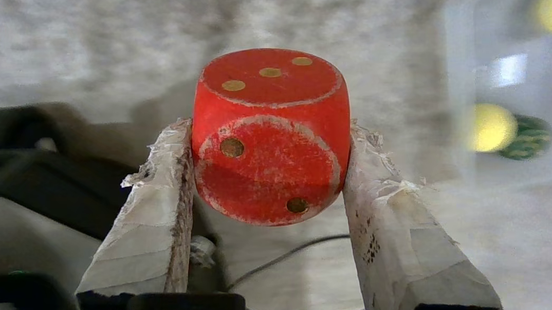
Operator: How much jaw opening does the tennis ball require?
Robot: The physical width of the tennis ball comes out to 62 millimeters.
Operator: How far is the dark green die from the small white label?
Robot: The estimated distance from the small white label to the dark green die is 97 millimeters.
Operator: Estimate the camera's range to the small white label.
Robot: Judging by eye, the small white label is 450 millimeters from the camera.
